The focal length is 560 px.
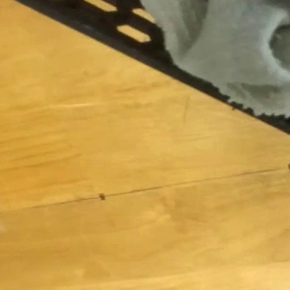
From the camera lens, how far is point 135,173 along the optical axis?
15.20 inches

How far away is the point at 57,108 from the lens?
0.38m

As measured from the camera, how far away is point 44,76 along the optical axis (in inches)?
14.36

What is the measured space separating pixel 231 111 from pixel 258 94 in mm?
170

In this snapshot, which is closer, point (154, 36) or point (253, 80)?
point (253, 80)

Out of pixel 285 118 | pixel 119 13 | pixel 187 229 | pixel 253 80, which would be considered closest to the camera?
pixel 253 80

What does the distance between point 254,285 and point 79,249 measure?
13.6cm

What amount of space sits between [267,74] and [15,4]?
225 millimetres

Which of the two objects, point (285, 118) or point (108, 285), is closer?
point (285, 118)

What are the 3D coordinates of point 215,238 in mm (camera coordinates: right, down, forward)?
(50, 67, 398)

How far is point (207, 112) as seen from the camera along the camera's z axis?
347 millimetres

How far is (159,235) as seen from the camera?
40.9cm

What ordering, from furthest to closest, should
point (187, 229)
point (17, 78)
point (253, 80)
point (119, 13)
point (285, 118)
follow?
point (187, 229) > point (17, 78) > point (119, 13) > point (285, 118) > point (253, 80)

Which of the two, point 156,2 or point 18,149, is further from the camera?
point 18,149

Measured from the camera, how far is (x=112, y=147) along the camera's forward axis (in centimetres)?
38.0

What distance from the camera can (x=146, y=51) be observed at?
0.19m

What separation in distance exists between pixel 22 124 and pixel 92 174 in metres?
0.05

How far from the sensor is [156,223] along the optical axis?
404mm

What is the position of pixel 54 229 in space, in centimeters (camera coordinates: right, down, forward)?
(-6.6, 6.3, 43.1)

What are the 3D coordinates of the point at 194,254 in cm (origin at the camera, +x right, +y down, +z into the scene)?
(3.6, 8.1, 41.1)

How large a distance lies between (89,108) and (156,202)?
7.9 centimetres

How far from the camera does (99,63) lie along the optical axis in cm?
35.0

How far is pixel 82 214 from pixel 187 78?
9.71 inches
